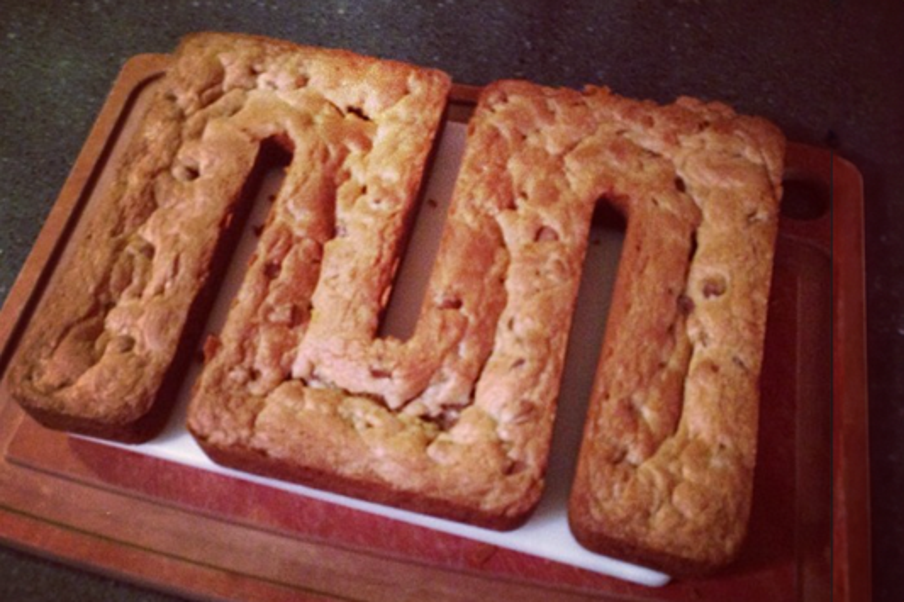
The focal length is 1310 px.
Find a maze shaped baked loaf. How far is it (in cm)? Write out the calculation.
Position in the image: (474, 299)
Opposite edges: (87, 245), (758, 340)
Span in pixels = √((758 − 87)² + (340 − 245)²) = 678 px
Actual span ≈ 32.0 cm
Distance from the camera = focal length × actual span ÷ span in pixels = 1310 × 32.0 ÷ 678 = 61.8 cm
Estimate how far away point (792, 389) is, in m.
0.648
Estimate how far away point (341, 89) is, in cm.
67.6
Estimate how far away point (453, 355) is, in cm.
60.5
